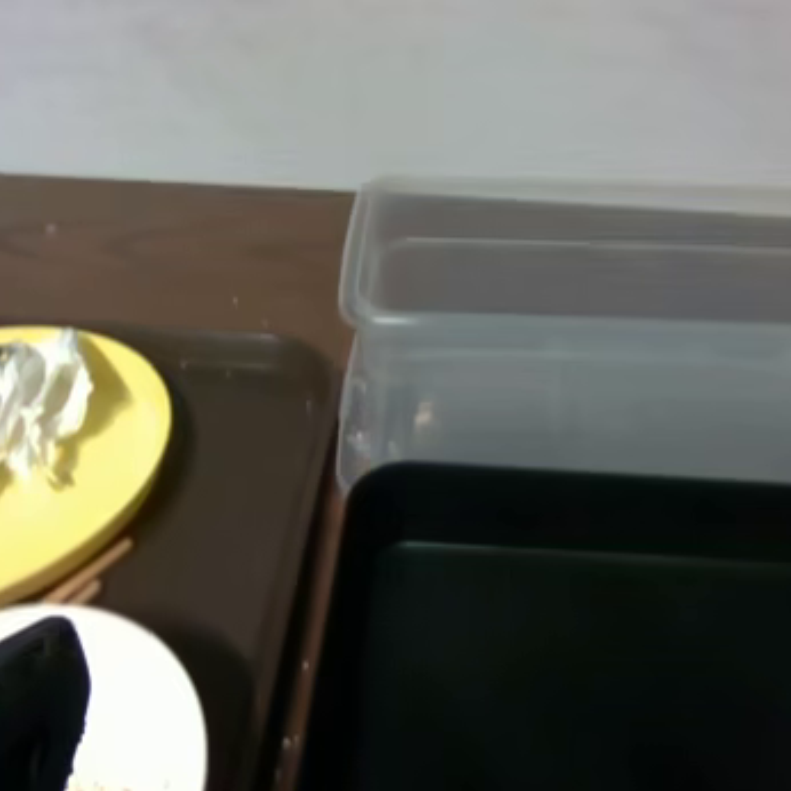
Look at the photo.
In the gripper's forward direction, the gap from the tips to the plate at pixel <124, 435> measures 25 centimeters.
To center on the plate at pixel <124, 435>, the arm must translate left.
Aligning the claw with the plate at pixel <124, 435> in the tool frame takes 15 centimeters to the left and 9 centimeters down.
